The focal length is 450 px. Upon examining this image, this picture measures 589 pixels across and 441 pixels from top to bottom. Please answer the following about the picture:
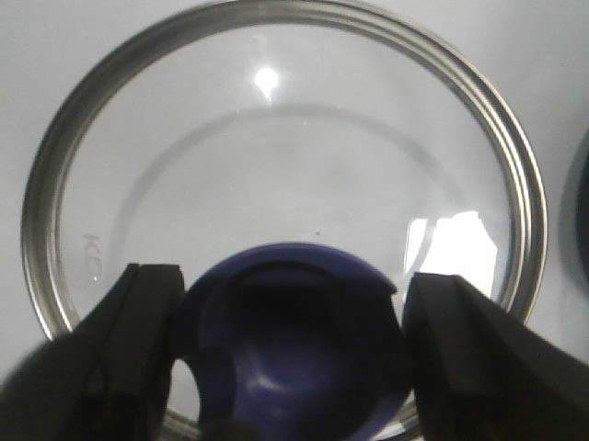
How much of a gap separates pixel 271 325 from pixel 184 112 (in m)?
0.114

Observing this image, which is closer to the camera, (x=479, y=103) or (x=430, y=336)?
(x=430, y=336)

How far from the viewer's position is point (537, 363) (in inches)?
2.89

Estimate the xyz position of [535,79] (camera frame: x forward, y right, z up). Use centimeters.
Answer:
(19.3, 10.2, 5.1)

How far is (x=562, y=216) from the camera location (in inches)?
8.18

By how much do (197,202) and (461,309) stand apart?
13.1 centimetres

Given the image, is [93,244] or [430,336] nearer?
[430,336]

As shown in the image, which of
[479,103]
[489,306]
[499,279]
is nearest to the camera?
[489,306]

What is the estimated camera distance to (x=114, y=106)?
0.616 feet

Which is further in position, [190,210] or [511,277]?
[190,210]

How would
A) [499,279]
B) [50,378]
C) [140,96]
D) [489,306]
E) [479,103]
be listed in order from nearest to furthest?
[50,378]
[489,306]
[479,103]
[140,96]
[499,279]

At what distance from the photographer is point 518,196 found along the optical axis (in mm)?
162

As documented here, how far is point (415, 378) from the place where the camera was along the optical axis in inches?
3.92

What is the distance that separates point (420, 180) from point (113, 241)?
139 mm

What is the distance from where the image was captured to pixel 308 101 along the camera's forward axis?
190mm

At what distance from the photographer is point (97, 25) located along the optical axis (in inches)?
7.07

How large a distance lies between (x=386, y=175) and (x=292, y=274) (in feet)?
0.353

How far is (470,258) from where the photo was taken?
0.691 feet

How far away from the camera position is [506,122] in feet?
0.520

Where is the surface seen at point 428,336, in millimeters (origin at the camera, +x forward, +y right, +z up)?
(93, 27, -28)

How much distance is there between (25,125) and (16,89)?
1.5 cm

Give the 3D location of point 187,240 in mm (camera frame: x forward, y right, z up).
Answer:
(203, -49, -18)

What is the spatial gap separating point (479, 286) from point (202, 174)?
5.46 inches
